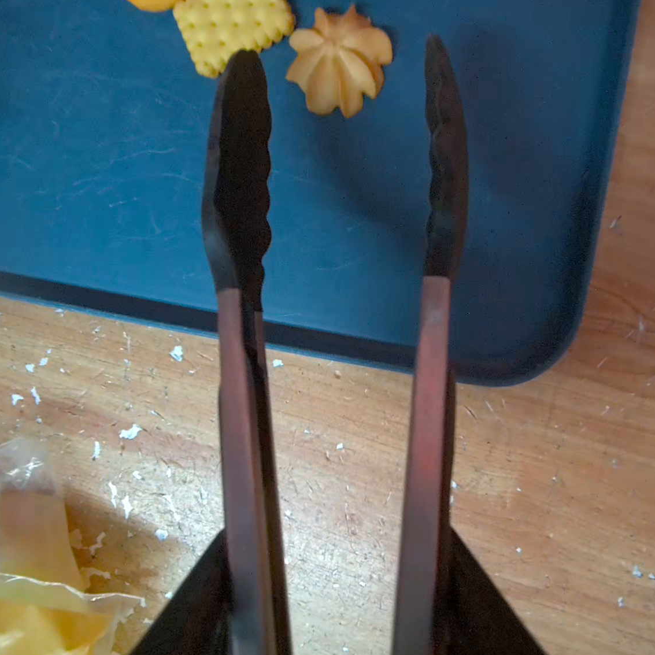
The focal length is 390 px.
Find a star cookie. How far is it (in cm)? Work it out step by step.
Position in the image: (340, 60)
Edges: (304, 29), (374, 98)
Size in pixels = √((374 − 304)² + (98 − 29)²) = 98 px
Real size ≈ 4.0 cm
Depth = focal length × real size ÷ size in pixels = 390 × 4.0 ÷ 98 = 15.9 cm
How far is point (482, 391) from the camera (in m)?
0.179
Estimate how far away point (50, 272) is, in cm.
19.3
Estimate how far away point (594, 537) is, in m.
0.175
